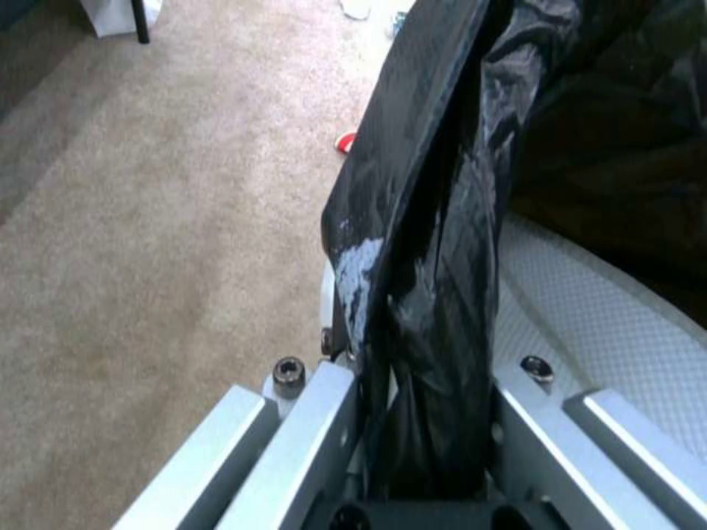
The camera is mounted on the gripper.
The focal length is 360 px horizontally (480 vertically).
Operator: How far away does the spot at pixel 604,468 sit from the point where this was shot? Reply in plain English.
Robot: Around 64 mm.
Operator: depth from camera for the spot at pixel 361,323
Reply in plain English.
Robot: 85 mm from the camera.
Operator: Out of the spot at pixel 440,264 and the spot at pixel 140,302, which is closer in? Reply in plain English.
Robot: the spot at pixel 440,264
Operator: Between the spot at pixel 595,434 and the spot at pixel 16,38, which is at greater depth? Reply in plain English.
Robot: The spot at pixel 16,38 is the more distant one.
